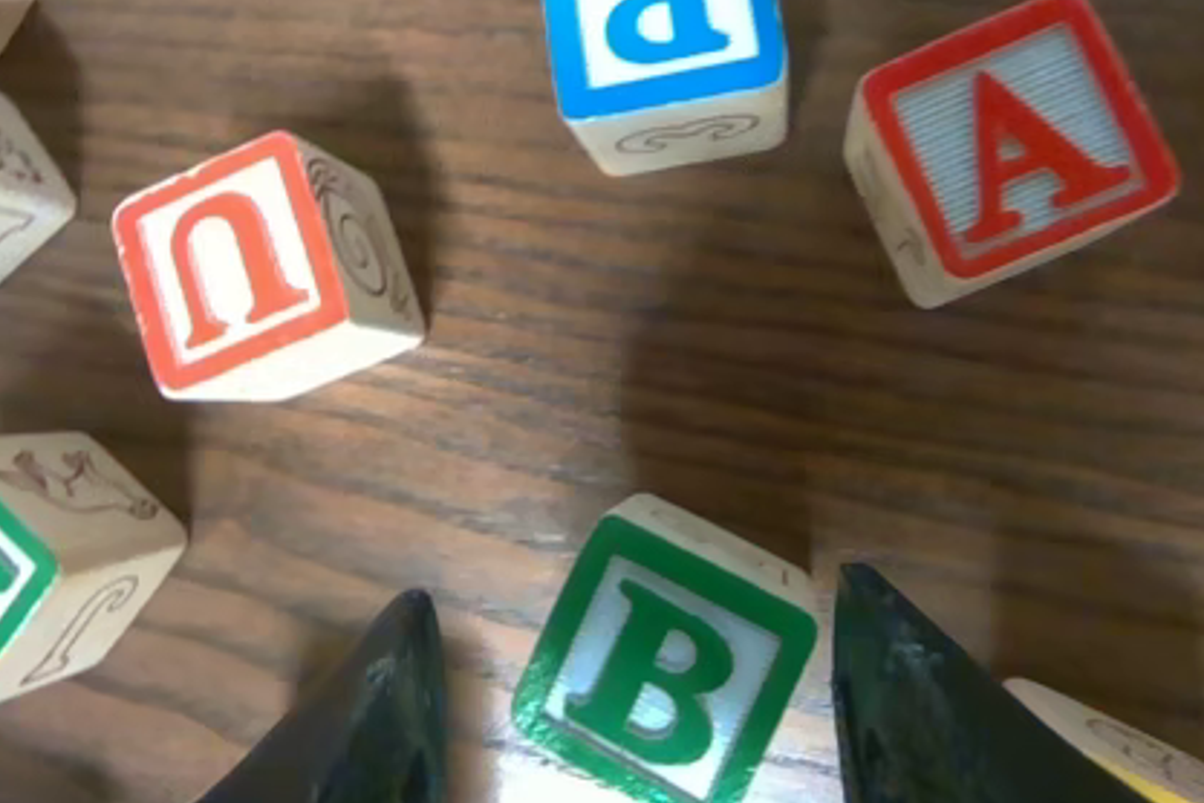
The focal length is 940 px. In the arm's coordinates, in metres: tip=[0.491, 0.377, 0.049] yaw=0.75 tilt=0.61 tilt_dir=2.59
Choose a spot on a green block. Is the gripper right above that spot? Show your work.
Green block: at (682, 631)
Spot straight below the gripper: (639, 630)
Error right in the picture ≈ 0.004 m
Error up in the picture ≈ 0.000 m
Picture right, in the arm's axes = (cos(yaw), sin(yaw)) = (cos(0.75), sin(0.75)) = (0.732, 0.682)
Picture up, in the arm's axes = (-sin(yaw), cos(yaw)) = (-0.682, 0.732)
Move = error right × picture right + error up × picture up = 0.004 × (0.732, 0.682) + 0.000 × (-0.682, 0.732) = (0.003, 0.003) m
New position = tip + move = (0.491, 0.377) + (0.003, 0.003) = (0.494, 0.380) m
Length of the move = √(0.003² + 0.003²) = 0.004 m
Lined up (within 0.02 m)? 0.004 < 0.02, so yes
